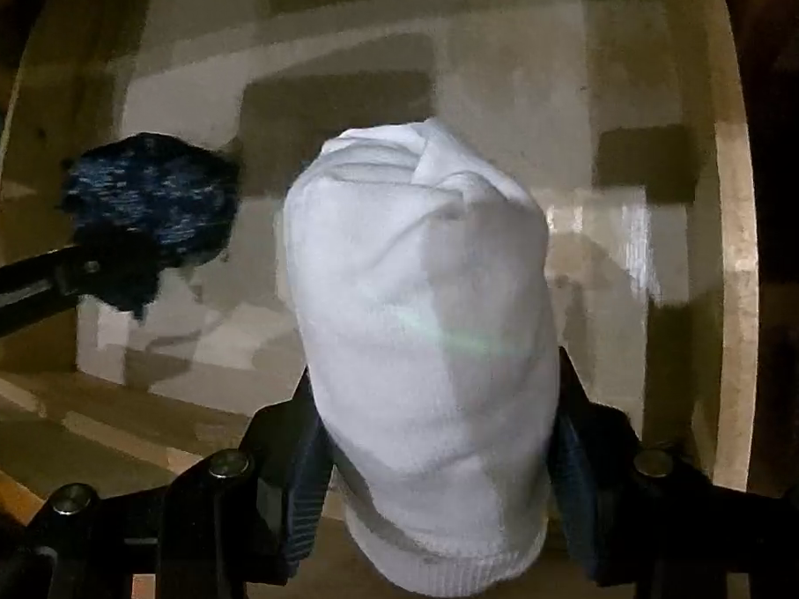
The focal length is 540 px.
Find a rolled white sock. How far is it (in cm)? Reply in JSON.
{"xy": [425, 329], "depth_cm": 8.1}
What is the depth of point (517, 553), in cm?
9.8
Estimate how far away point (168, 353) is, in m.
0.260
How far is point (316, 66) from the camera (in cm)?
25.9
